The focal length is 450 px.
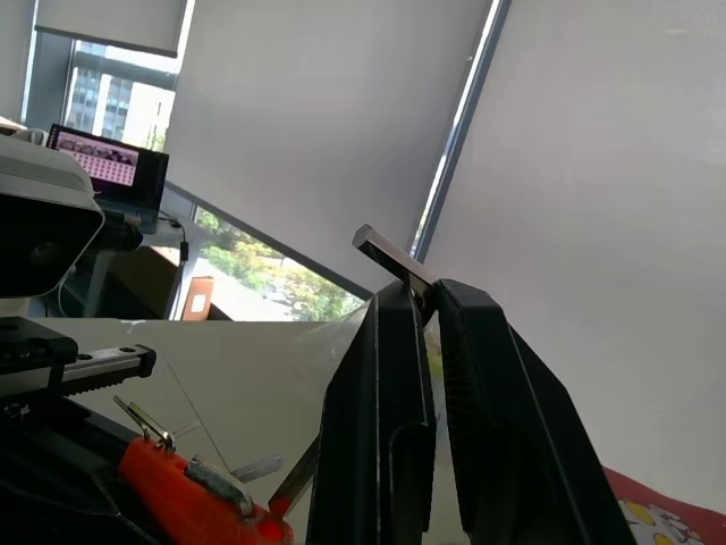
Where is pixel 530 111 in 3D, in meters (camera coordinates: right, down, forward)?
(0.312, -0.288, 0.804)

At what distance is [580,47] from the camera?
29.66 inches

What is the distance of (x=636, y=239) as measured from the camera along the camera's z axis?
68.9 centimetres

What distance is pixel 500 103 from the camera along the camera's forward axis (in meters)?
0.840

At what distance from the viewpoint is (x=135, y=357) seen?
17.7 cm

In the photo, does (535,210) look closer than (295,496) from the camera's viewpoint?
No

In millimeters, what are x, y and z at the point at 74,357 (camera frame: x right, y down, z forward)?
(-94, 29, 148)

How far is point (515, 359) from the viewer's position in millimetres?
69

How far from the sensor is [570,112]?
0.761 metres

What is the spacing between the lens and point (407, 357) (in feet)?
0.225

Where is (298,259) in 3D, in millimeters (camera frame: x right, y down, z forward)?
(-158, -33, 1226)

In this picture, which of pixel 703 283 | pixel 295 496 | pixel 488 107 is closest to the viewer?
pixel 295 496

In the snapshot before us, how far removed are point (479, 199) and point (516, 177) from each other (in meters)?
0.079

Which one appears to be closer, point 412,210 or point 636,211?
point 636,211

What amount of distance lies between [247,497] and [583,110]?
829 mm

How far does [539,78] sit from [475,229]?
0.950ft

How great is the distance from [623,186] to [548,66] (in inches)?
10.09

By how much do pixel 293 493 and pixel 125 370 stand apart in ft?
0.357

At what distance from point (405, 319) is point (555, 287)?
760mm

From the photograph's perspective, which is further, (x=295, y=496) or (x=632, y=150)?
(x=632, y=150)

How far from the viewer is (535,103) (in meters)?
0.798

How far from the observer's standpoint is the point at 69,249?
0.462 feet

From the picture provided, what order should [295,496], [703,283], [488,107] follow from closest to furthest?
1. [295,496]
2. [703,283]
3. [488,107]
